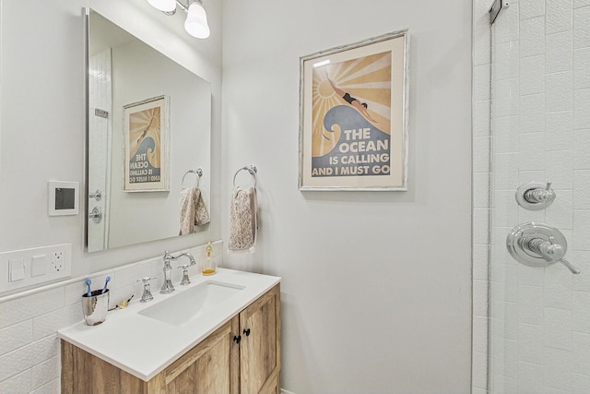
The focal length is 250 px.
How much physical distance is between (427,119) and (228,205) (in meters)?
1.27

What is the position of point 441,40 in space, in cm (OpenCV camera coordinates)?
(66, -71, 112)

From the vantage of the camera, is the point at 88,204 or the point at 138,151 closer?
the point at 88,204

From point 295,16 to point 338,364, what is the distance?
1.98 m

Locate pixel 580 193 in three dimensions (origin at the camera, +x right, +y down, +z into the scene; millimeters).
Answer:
(970, -13, 837)

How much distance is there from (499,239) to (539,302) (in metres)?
0.25

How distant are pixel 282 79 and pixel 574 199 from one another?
1.40 meters

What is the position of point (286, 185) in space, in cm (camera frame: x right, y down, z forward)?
(-5, -7, 147)

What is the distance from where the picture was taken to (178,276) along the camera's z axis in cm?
137

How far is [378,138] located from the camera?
1.22 metres

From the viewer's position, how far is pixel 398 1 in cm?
120

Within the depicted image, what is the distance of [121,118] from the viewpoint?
110 centimetres

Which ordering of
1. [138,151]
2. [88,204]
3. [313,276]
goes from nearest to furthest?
[88,204] < [138,151] < [313,276]

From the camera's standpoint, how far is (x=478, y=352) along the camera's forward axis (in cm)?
107

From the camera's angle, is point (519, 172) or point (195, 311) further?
point (195, 311)

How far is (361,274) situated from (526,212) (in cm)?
72

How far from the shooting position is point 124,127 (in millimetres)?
1113

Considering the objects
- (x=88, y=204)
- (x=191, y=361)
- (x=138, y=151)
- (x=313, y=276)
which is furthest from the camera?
(x=313, y=276)

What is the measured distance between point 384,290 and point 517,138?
0.86 metres

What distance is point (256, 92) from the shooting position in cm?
156

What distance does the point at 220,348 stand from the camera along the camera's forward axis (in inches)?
38.6

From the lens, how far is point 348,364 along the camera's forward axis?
52.0 inches

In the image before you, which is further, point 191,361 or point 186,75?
point 186,75
